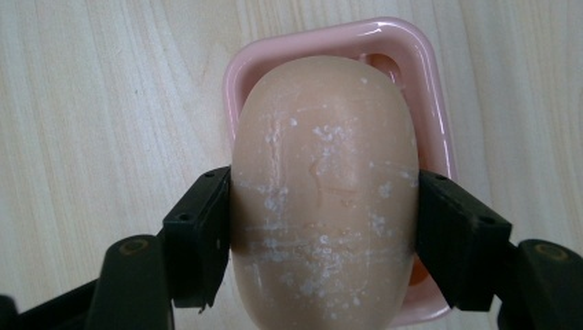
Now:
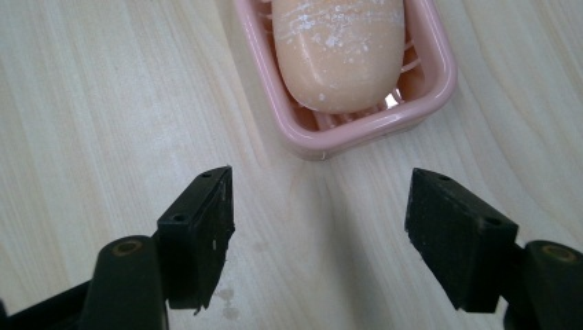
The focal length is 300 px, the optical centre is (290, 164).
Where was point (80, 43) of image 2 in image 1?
[48, 127]
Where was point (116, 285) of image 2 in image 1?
on the gripper
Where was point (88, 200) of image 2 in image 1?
hidden
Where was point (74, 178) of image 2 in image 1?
[30, 279]
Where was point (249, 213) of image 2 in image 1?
out of view
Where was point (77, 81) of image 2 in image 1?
[41, 171]
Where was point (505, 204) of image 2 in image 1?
out of view
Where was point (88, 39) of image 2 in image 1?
[58, 124]
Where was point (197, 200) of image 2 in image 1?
on the gripper
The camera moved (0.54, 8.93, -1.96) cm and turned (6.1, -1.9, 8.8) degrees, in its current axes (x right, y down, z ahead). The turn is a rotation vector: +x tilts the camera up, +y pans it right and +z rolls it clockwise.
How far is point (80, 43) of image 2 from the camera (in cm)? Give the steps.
In image 1: (48, 127)
Lens distortion: small
Without the rotation = (48, 127) rotated by (-6.1, 1.9, -8.8) degrees = (64, 195)
Disparity in y = 195 - 43 = 152 px
Pixels from centre = 195 - 164 = 31 px
Depth = (focal length * move down - pixels from centre * move ahead) / disparity = (300 * 8.93 - 31 * (-1.96)) / 152 = (2679 - (-60.76)) / 152 = 2739.76 / 152 = 18.0 cm
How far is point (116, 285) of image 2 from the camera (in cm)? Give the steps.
In image 1: it moves with the camera, so can't triangulate
Depth ≈ 5.5 cm
